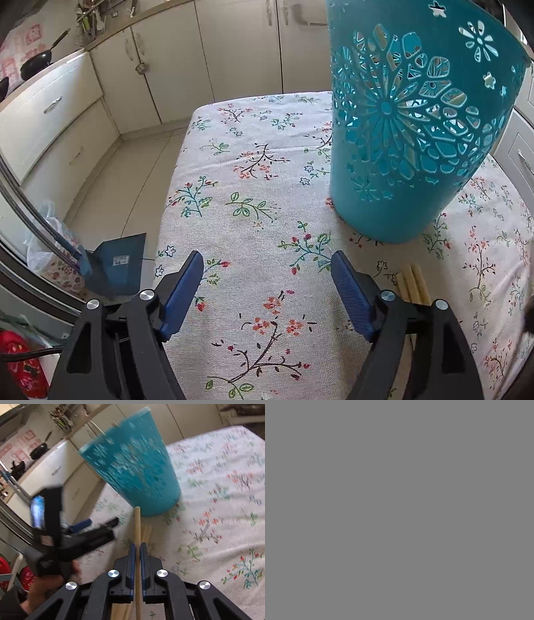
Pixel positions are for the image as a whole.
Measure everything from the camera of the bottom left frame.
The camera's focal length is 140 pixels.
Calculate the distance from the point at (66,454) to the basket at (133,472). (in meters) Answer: 1.409m.
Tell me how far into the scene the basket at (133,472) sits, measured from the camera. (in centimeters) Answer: 17.1cm.
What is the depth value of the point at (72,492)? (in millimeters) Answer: 1333mm.
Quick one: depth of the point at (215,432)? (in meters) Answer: 0.305m.
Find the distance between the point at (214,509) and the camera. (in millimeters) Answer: 174mm.
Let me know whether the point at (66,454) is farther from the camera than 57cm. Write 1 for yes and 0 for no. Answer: 1
